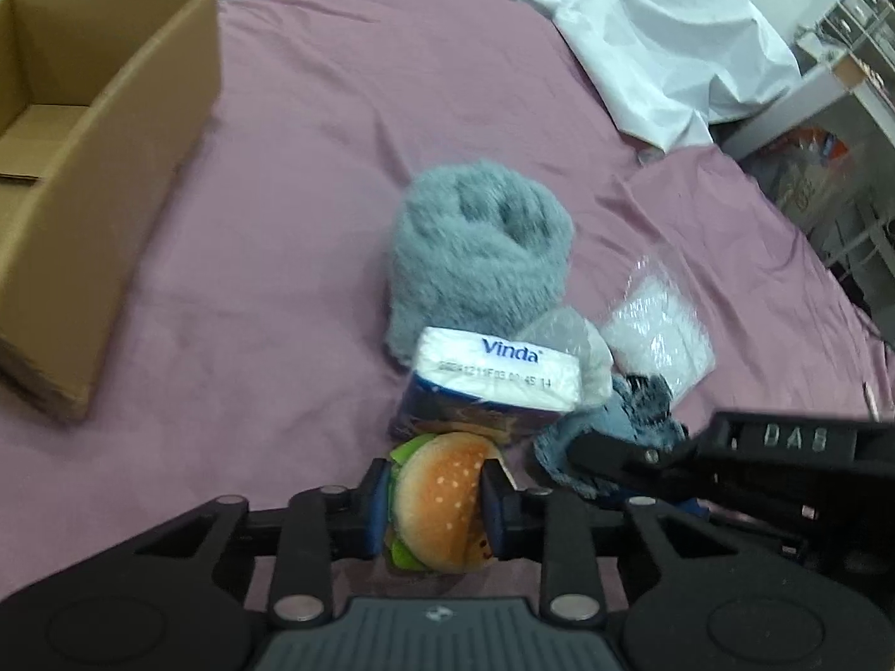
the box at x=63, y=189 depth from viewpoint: 10.4 cm
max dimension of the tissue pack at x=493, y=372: 5.2 cm
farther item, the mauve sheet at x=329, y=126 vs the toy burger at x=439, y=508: The mauve sheet
